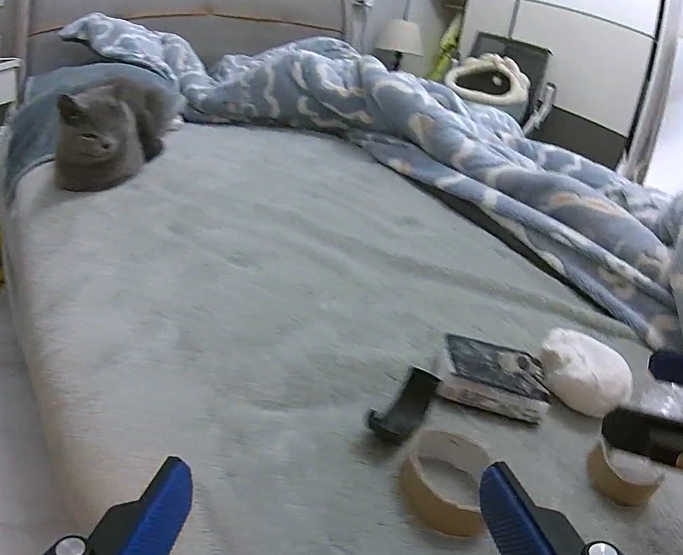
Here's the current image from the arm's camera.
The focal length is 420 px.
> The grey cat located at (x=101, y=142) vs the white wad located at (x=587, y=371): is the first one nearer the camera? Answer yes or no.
No.
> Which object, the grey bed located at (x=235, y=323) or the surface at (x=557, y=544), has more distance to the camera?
The grey bed located at (x=235, y=323).
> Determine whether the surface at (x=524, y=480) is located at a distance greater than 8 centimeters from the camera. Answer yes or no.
Yes.
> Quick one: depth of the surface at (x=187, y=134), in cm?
Approximately 80.8 centimeters.
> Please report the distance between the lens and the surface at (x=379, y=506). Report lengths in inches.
6.9 inches.
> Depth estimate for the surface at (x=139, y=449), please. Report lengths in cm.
19.4 centimeters.
